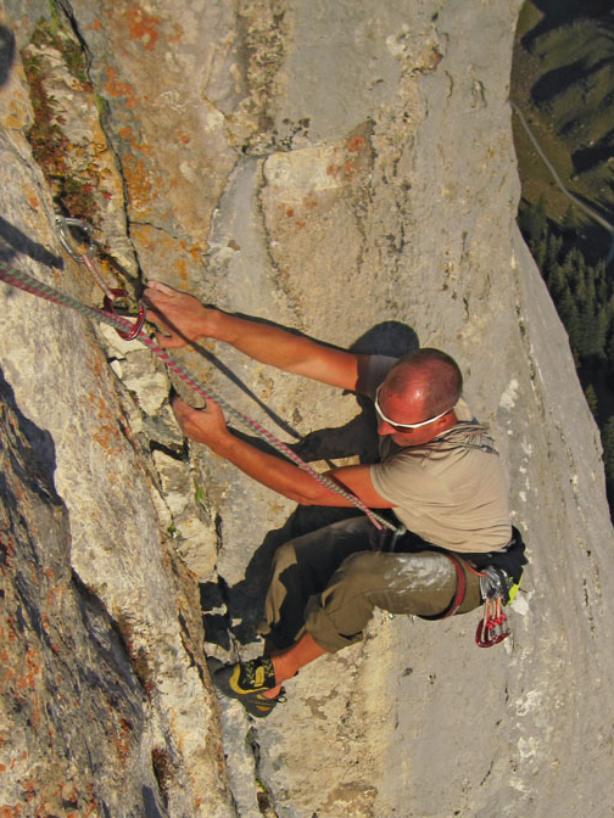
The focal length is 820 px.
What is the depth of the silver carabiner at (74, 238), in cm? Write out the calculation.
Opposite edges: (76, 217), (76, 261)
Actual size ≈ 20.2 cm
Size in the image = 261 - 217 = 44 px
Depth = focal length * actual size / size in the image = 820 * 20.2 / 44 = 376.5 cm
